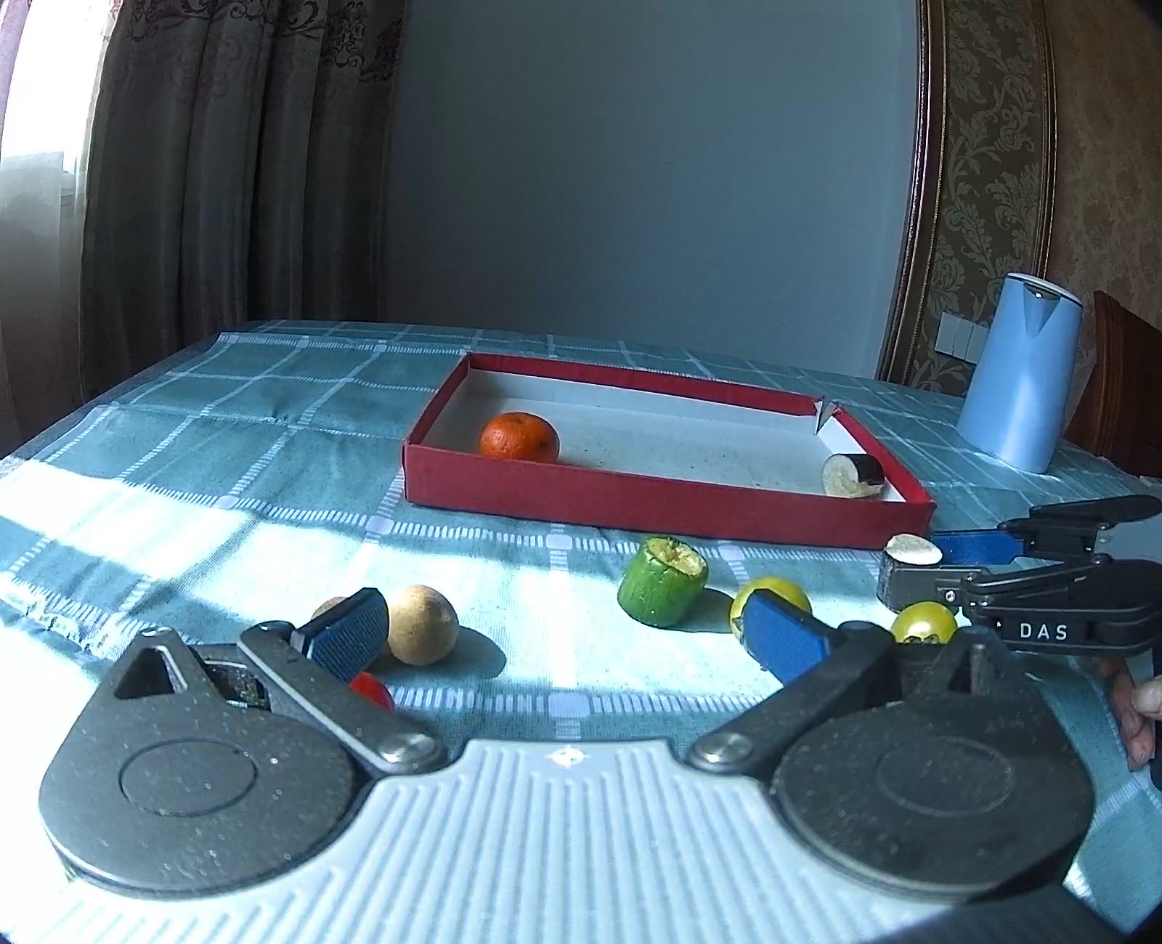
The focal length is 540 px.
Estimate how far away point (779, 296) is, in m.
1.12
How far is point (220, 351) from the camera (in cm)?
48.4
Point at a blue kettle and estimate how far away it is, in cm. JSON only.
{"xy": [1018, 391], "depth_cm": 47.4}
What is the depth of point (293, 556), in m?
0.22
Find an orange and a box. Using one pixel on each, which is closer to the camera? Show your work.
Orange: at (510, 434), depth ≈ 29.5 cm
Box: at (659, 454), depth ≈ 37.1 cm
Comparison: 29.5 < 37.1
Answer: orange
